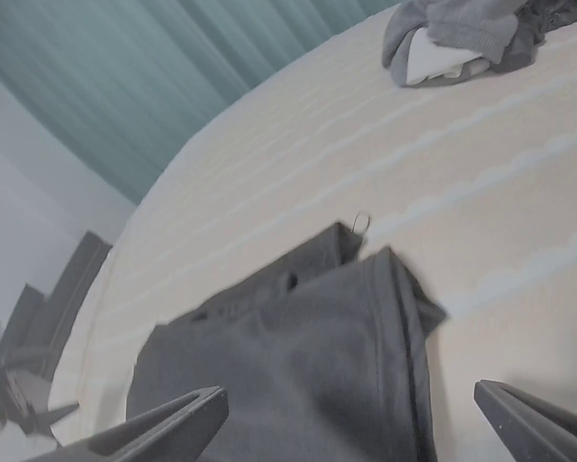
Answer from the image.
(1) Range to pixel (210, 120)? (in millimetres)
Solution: I'd say 1804 millimetres.
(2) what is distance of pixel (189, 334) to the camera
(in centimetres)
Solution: 24.8 centimetres.
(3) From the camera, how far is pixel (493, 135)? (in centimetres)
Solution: Pixel (493, 135) sits about 17.3 centimetres away.
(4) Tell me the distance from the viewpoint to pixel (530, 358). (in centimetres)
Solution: About 8.3 centimetres.
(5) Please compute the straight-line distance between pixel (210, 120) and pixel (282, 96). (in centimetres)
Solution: 126.7 centimetres
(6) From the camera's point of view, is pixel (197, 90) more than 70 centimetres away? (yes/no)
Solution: yes
